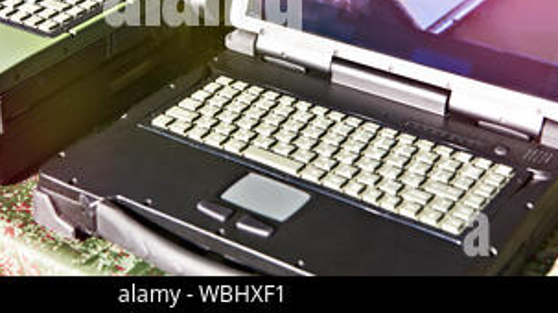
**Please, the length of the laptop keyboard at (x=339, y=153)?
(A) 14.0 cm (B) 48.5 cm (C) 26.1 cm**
(C) 26.1 cm

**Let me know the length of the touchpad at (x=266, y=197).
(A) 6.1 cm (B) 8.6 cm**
(A) 6.1 cm

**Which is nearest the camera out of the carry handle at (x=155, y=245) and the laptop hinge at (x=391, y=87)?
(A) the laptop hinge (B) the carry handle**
(B) the carry handle

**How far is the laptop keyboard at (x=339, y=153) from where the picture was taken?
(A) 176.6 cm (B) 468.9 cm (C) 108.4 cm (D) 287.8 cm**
(C) 108.4 cm

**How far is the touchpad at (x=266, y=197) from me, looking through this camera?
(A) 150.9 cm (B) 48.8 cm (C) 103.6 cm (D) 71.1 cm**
(C) 103.6 cm

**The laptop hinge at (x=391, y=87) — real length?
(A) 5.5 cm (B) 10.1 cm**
(B) 10.1 cm

